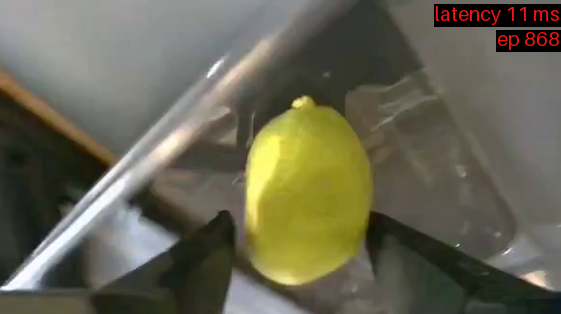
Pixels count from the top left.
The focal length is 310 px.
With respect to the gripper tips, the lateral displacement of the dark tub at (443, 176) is 7.5 cm right.
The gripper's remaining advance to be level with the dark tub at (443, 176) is 4.8 cm.
